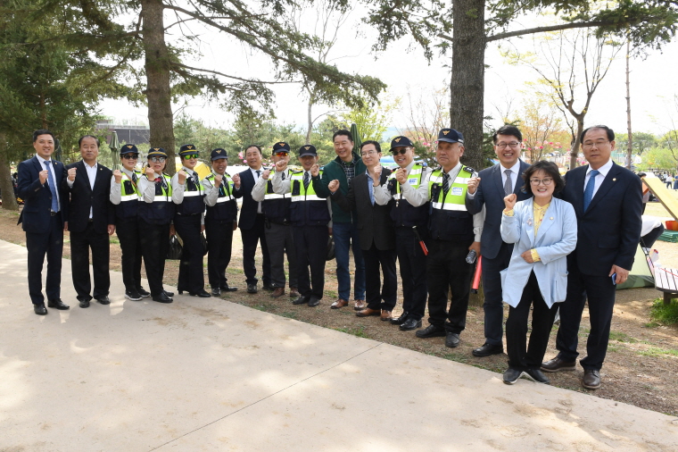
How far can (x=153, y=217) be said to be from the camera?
6.11 metres

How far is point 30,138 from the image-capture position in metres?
15.9

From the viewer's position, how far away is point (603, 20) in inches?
255

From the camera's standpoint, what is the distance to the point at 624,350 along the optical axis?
5.05 meters

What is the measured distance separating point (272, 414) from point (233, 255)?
7.41 m

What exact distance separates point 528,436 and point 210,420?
2.01 meters

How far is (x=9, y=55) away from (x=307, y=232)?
26.9ft

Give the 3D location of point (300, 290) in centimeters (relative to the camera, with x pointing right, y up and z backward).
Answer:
(-49, -81, -632)

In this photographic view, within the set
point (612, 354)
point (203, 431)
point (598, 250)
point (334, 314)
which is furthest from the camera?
point (334, 314)

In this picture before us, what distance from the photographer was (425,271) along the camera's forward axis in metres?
5.22

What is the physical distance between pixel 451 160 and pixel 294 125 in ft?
93.4

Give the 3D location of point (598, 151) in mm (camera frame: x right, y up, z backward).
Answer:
(2042, 587, -3969)

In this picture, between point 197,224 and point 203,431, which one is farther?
point 197,224

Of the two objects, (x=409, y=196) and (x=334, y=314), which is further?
(x=334, y=314)

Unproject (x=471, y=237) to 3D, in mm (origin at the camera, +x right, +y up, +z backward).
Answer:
(1241, -104, -4719)

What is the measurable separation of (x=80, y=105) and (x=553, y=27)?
53.0 feet

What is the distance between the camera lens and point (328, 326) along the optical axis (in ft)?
17.6

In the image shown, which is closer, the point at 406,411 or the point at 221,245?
the point at 406,411

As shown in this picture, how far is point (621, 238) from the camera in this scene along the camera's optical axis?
3.93 m

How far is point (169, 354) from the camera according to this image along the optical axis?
4.46m

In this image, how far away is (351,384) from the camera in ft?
12.6

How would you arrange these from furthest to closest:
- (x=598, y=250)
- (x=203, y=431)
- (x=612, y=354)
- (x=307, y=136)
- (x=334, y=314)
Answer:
(x=307, y=136) → (x=334, y=314) → (x=612, y=354) → (x=598, y=250) → (x=203, y=431)

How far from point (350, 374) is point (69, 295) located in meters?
4.40
